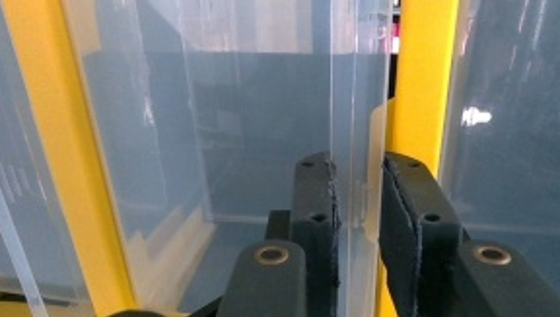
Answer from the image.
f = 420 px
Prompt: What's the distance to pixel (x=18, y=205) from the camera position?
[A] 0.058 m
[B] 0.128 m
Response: B

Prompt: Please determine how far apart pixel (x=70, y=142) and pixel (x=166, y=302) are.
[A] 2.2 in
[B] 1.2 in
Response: A

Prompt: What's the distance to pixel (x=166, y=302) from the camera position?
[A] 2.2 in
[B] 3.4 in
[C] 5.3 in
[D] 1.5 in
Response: C

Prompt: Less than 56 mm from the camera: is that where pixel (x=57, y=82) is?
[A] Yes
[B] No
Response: B

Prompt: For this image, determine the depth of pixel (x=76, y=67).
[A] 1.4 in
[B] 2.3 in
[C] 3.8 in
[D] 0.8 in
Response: C

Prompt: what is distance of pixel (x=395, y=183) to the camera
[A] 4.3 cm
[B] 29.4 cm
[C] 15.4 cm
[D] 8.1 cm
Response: D

